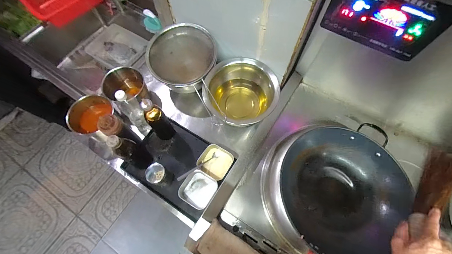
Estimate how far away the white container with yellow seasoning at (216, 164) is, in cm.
76.2
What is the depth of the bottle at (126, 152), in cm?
68.0
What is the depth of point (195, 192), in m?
0.70
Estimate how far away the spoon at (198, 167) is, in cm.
73.5
